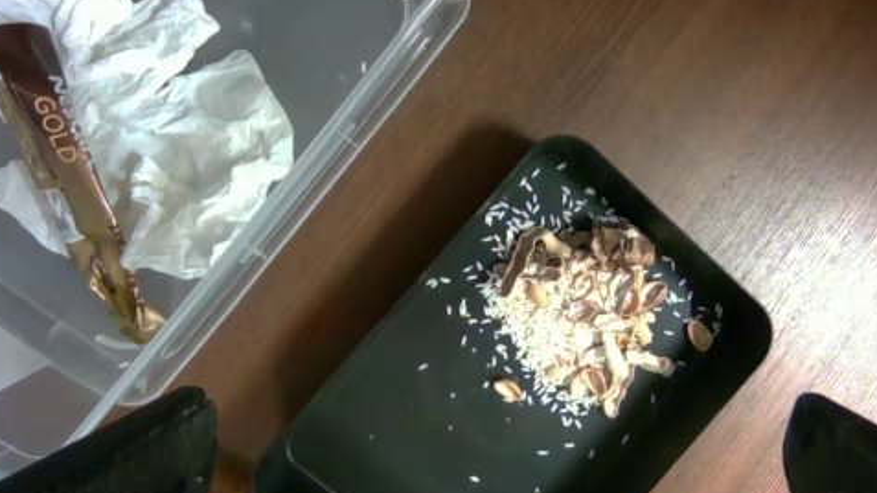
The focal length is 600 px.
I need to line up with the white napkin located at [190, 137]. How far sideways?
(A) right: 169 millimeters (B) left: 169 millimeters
(B)
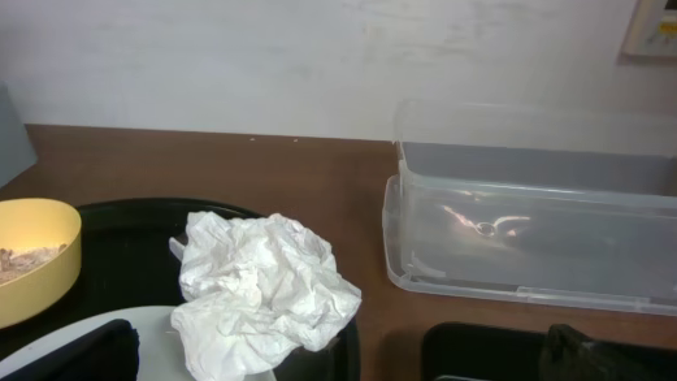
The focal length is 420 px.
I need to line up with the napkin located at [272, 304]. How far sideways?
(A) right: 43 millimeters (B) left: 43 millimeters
(B)
